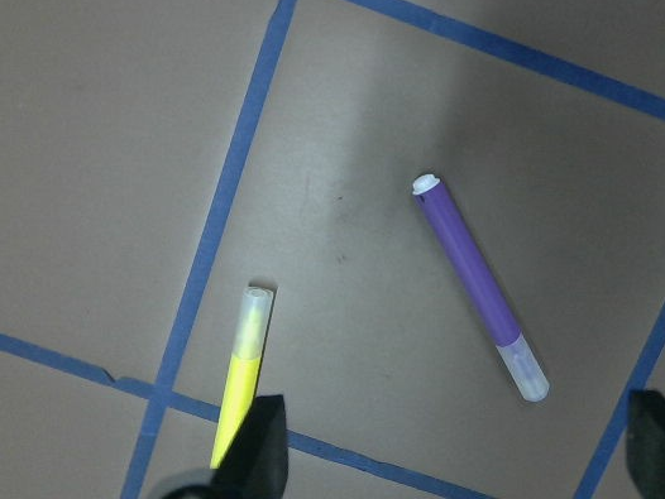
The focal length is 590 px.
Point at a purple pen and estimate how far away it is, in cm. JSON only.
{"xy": [431, 192], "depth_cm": 28.9}
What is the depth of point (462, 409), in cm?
32.5
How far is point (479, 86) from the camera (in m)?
0.292
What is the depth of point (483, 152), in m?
0.298
